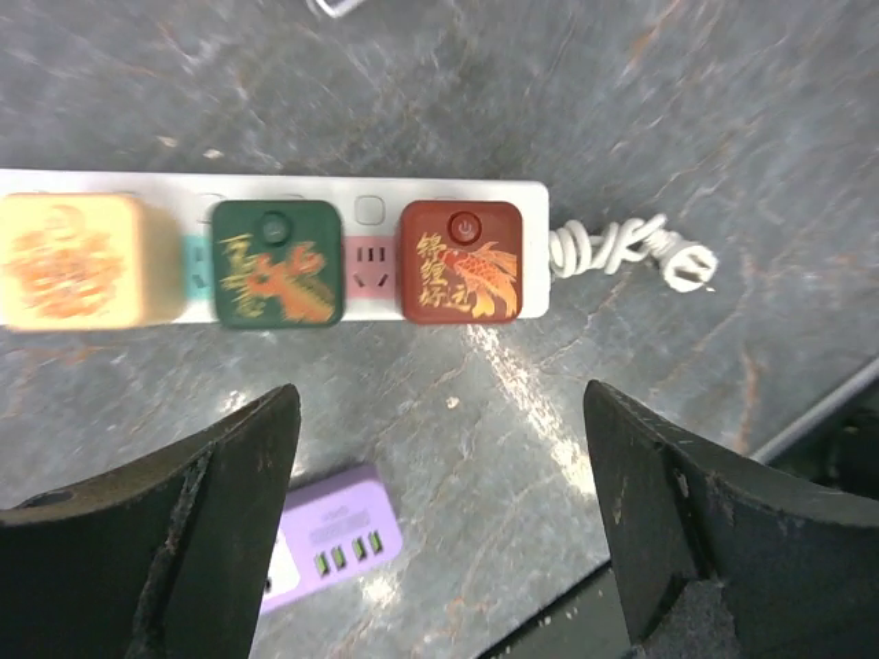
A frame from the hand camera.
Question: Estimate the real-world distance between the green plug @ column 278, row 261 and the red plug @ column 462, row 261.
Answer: Roughly 8.0 centimetres.

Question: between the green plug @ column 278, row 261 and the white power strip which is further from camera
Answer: The white power strip.

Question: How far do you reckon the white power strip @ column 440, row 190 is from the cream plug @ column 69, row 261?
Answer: Roughly 17.9 centimetres.

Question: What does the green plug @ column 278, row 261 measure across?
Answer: Roughly 5.4 centimetres.

